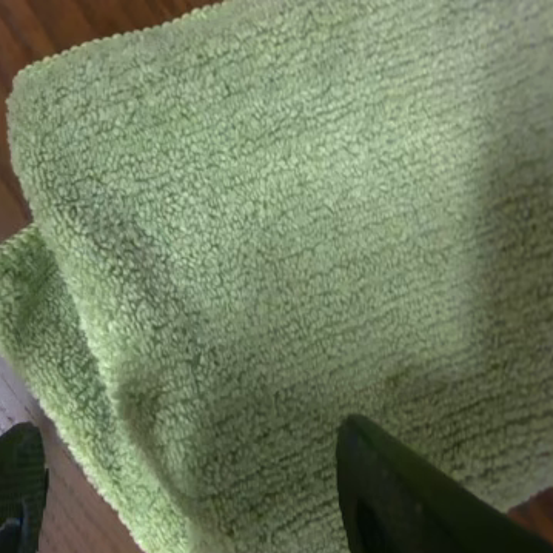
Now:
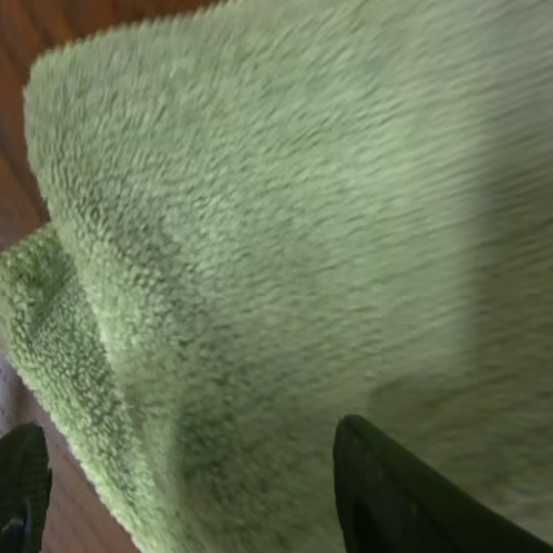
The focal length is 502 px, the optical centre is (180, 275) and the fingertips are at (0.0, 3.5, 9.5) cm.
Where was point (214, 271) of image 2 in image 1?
[186, 261]
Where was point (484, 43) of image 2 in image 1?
[428, 47]
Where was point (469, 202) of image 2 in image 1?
[424, 189]
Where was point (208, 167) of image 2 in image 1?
[177, 165]
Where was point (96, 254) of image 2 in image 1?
[74, 248]
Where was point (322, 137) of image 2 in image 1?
[282, 134]
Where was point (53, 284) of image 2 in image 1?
[37, 278]
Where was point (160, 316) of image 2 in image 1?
[134, 303]
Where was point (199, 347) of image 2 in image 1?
[172, 331]
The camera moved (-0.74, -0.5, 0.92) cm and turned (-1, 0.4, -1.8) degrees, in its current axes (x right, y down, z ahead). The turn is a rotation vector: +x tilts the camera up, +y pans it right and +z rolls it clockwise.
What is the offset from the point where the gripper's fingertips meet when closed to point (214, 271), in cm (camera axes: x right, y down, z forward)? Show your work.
Match in image 1: (186, 261)
Lens distortion: small
Corrected for the turn = (186, 261) rotated by (1, -0.4, 1.8) degrees = (183, 252)
Parallax in x = 183 - 214 = -31 px
Pixels from centre = 183 - 180 = 3 px
Depth = (focal length × move right - pixels from centre × move ahead) / parallax = (502 × (-0.74) - 3 × 0.92) / (-31) = (-371.48 - 2.76) / (-31) = -374.24 / (-31) = 12.1 cm
Right of the camera = (x - centre x) × depth / focal length = (214 - 180) × 12.1 / 502 = 0.8 cm
Down from the camera = (y - centre y) × depth / focal length = (271 - 275) × 12.1 / 502 = -0.1 cm
From the fingertips = (right, down, depth) - fingertips = (0.8, -0.1, 12.1) - (0.0, 3.5, 9.5) = (0.8, -3.6, 2.6) cm
Between the fingers? no
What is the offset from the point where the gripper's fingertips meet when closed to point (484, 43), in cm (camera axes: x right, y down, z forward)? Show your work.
Match in image 1: (428, 47)
Lens distortion: small
Corrected for the turn = (428, 47) rotated by (1, -0.4, 1.8) degrees = (433, 45)
Parallax in x = 433 - 484 = -51 px
Pixels from centre = 433 - 180 = 253 px
Depth = (focal length × move right - pixels from centre × move ahead) / parallax = (502 × (-0.74) - 253 × 0.92) / (-51) = (-371.48 - 232.76) / (-51) = -604.24 / (-51) = 11.8 cm
Right of the camera ≈ 7.3 cm
Down from the camera ≈ -5.5 cm
From the fingertips = (right, down, depth) - fingertips = (7.3, -5.5, 11.8) - (0.0, 3.5, 9.5) = (7.3, -9.0, 2.3) cm
Between the fingers? no
